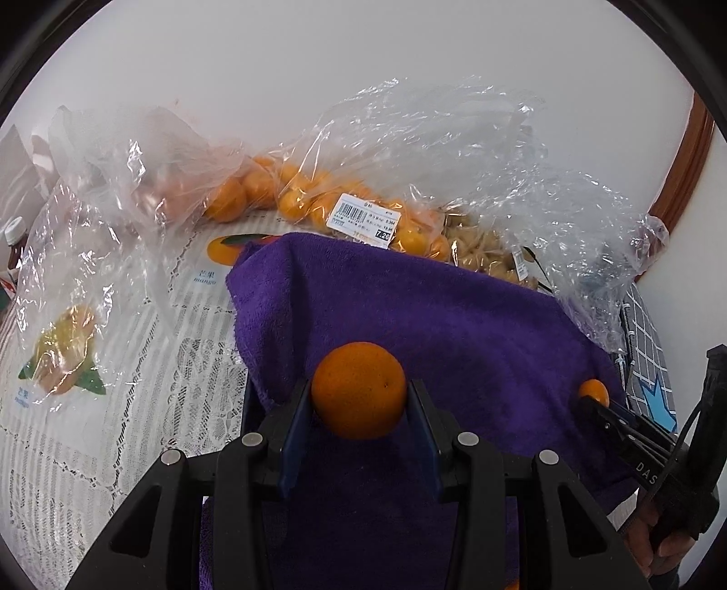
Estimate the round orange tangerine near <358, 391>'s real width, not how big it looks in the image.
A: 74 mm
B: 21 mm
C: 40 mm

C

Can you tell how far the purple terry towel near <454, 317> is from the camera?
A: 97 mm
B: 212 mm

B

